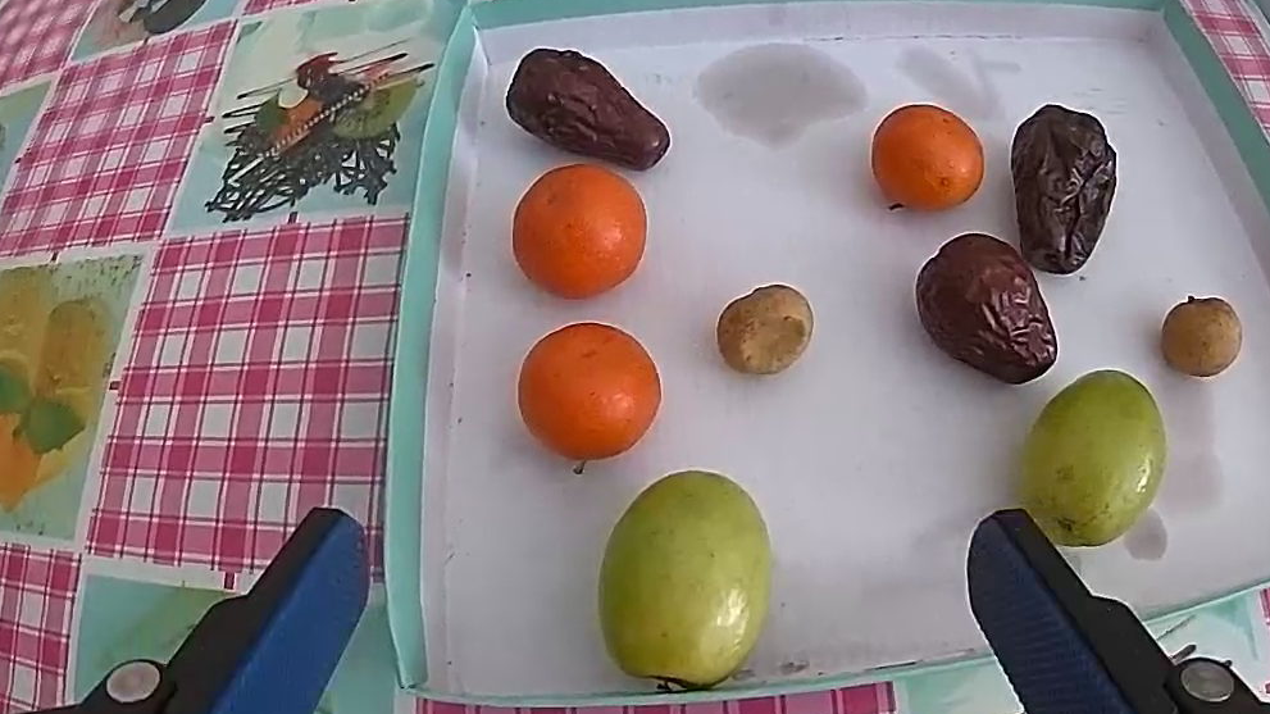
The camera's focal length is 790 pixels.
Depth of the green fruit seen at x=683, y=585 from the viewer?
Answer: 16.0 cm
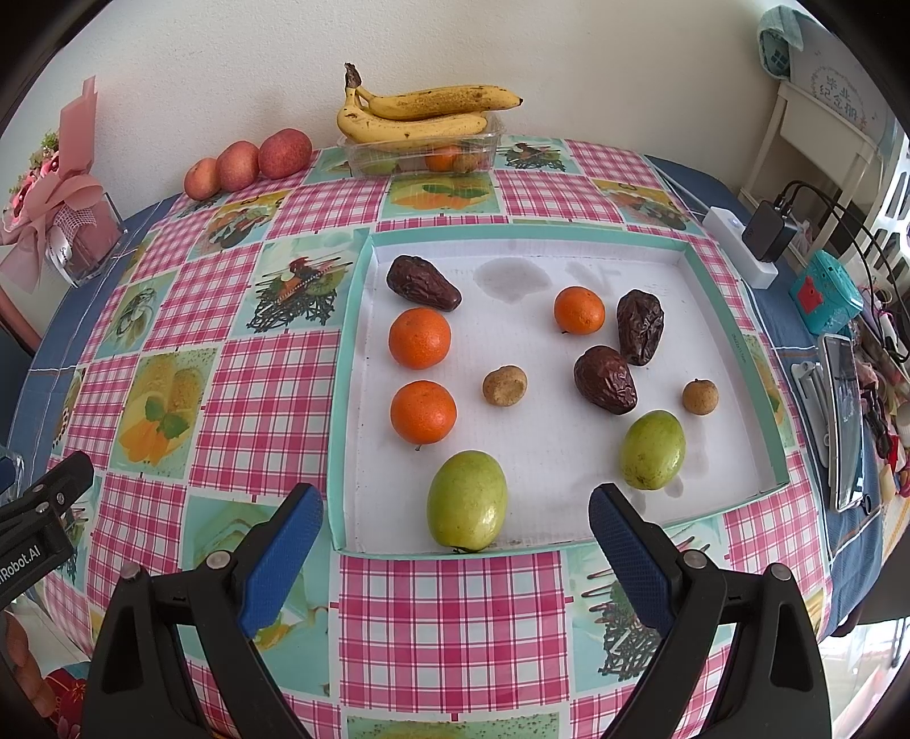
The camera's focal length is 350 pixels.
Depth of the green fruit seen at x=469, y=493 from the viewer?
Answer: 15.6 cm
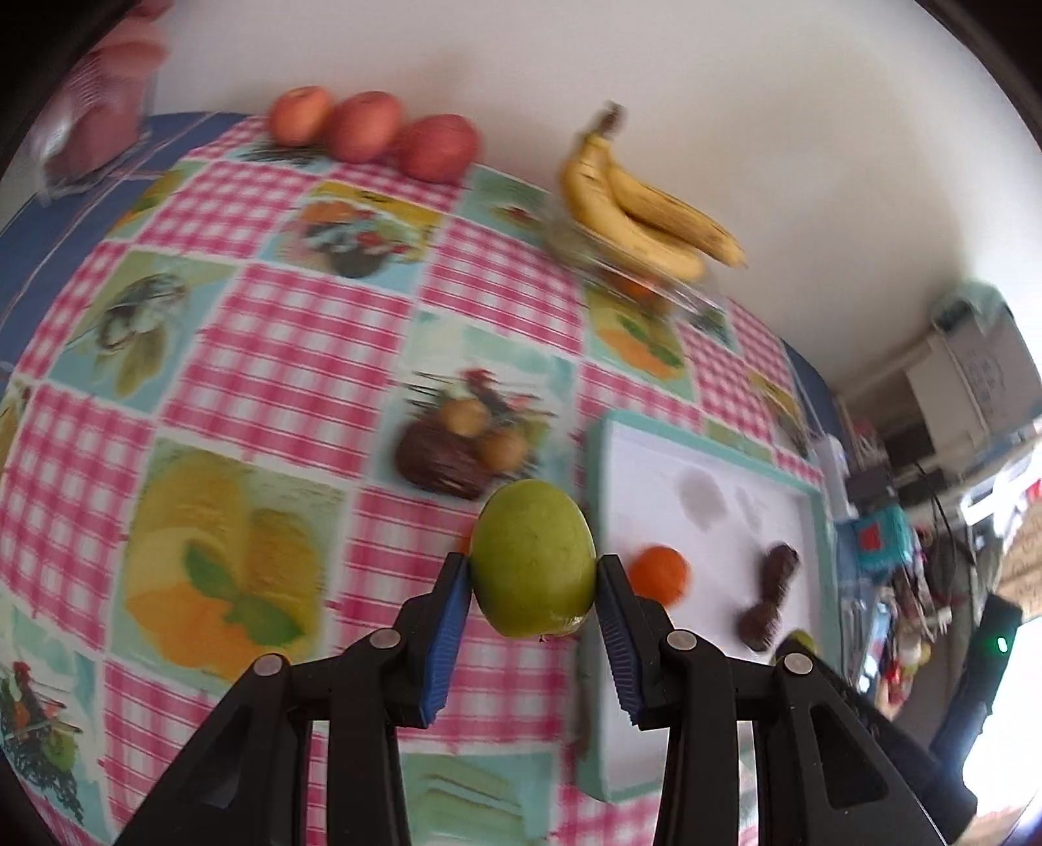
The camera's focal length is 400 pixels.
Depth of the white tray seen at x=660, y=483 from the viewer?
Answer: 27.5 cm
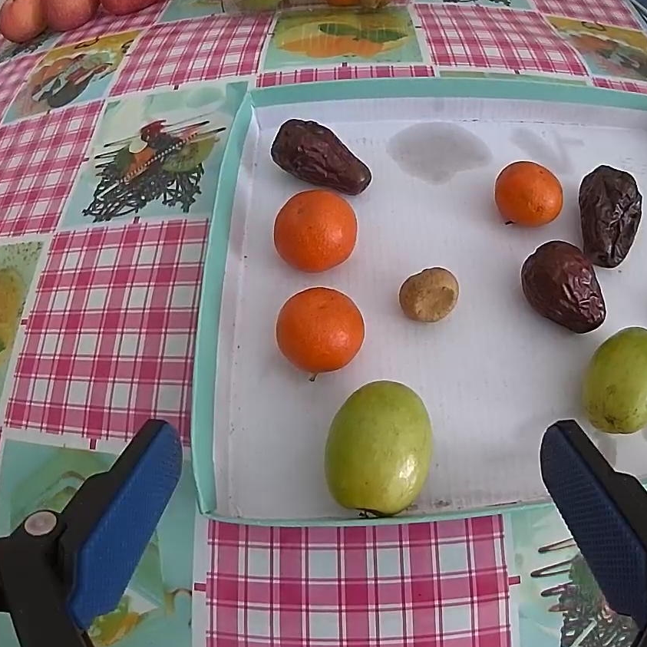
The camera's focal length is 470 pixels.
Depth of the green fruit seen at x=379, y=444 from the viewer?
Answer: 15.6 cm
